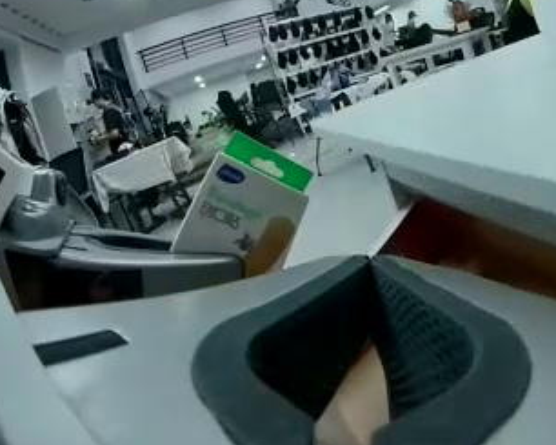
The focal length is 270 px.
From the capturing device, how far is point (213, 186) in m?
0.177

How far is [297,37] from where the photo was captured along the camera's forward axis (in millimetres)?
3612

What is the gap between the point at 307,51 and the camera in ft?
12.165

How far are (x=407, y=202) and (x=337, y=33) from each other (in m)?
4.454

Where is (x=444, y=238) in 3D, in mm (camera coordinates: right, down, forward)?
(223, 35, 345)

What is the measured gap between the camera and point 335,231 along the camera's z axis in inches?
60.68

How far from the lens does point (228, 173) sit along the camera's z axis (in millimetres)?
176

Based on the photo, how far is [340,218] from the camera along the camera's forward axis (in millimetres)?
1621

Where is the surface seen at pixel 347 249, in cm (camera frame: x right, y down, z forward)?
(32.9, 14.1, 135.6)

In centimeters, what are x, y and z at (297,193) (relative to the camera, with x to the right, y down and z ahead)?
(1.2, -1.9, 18.5)

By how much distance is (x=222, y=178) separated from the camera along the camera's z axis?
0.177 metres

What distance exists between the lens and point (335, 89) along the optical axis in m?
1.733

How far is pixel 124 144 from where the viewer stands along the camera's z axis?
286.7 centimetres

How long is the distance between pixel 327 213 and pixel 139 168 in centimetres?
173.1
